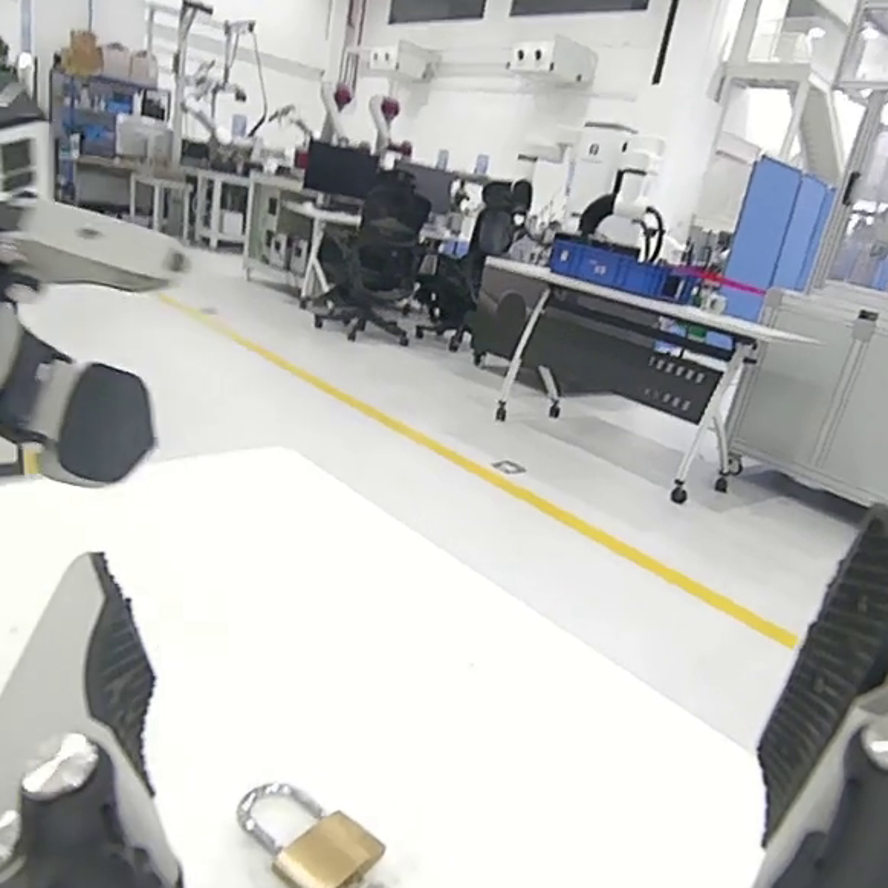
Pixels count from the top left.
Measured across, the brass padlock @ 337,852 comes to 1.4 in.
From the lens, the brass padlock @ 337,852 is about 13.9 in away.
